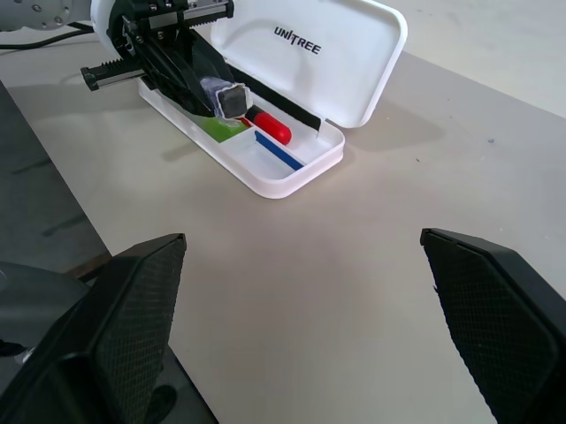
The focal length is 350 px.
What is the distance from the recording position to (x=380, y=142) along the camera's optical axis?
29.8 cm

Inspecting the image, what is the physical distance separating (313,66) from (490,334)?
0.258 metres

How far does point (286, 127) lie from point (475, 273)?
21.9 cm

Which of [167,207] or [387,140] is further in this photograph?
[387,140]

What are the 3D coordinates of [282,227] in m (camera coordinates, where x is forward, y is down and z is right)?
(0.235, 0.011, 0.003)

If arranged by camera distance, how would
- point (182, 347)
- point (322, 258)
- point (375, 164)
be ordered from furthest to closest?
point (375, 164), point (322, 258), point (182, 347)

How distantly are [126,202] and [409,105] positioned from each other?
27.0 centimetres

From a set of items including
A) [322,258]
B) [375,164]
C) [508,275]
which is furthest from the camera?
[375,164]

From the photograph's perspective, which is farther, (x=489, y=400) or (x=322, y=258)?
(x=322, y=258)

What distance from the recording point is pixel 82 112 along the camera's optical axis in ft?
1.004

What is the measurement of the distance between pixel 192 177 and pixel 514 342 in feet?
0.757

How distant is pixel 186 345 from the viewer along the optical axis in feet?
0.591

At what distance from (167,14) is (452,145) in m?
0.246

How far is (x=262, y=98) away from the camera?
324mm

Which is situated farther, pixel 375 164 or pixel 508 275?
pixel 375 164

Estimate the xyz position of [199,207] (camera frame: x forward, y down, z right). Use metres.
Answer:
(0.243, -0.002, -0.055)

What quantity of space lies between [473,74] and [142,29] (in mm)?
355

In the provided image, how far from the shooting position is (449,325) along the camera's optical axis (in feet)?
0.284

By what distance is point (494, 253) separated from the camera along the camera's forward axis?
7.5 centimetres

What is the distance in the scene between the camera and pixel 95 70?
217 millimetres

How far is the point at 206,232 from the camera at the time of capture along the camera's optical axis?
22.9 centimetres

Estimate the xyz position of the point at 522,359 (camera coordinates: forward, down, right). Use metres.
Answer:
(0.062, 0.027, 0.044)

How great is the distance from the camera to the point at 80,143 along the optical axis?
28.0 centimetres
